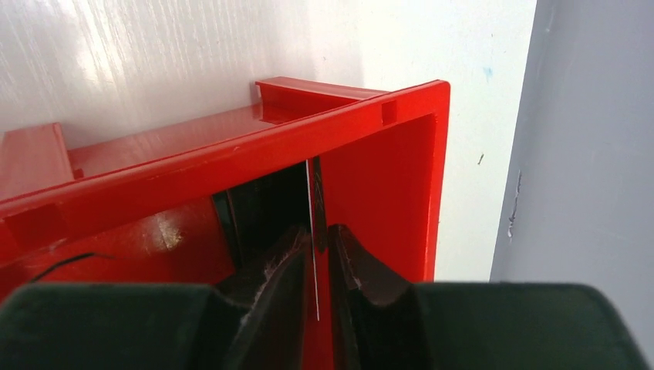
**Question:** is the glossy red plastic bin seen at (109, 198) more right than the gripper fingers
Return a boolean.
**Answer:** false

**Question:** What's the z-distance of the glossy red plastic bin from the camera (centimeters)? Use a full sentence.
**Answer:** From where the picture was taken, the glossy red plastic bin is about 6.2 centimetres away.

